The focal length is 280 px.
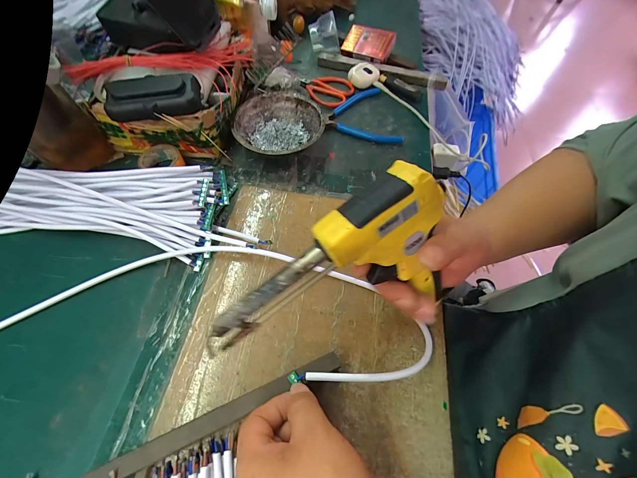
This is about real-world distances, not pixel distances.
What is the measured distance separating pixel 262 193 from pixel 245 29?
292mm

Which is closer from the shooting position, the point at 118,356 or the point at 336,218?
the point at 336,218

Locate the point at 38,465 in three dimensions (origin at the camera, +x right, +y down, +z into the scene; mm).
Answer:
(-234, 189, 237)

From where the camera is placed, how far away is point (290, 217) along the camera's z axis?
357 millimetres

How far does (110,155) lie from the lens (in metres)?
0.406

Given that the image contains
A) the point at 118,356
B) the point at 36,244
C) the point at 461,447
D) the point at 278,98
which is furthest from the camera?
the point at 278,98

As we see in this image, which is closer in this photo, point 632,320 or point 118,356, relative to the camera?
point 632,320

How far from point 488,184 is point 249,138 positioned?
104.3 cm

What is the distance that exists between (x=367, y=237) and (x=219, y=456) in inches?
8.57

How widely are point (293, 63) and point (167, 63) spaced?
0.816ft

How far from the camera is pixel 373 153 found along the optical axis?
42.5 centimetres

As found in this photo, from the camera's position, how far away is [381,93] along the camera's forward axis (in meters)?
0.490

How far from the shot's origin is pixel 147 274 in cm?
32.1

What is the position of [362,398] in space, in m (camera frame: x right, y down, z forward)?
(0.041, 0.149, 0.265)

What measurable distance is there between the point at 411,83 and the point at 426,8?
100.5 centimetres

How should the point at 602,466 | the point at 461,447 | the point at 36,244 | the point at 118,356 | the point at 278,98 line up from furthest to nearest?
the point at 278,98
the point at 36,244
the point at 118,356
the point at 461,447
the point at 602,466

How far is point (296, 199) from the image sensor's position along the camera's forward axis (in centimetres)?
37.7

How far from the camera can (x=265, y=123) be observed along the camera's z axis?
0.438 meters

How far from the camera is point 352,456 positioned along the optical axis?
169 millimetres

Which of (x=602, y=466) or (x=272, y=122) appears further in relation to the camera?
(x=272, y=122)

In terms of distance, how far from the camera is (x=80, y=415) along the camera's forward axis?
10.02 inches

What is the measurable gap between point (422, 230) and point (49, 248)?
410 mm

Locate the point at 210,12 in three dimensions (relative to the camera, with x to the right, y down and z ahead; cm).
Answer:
(-14.1, -29.6, 37.1)
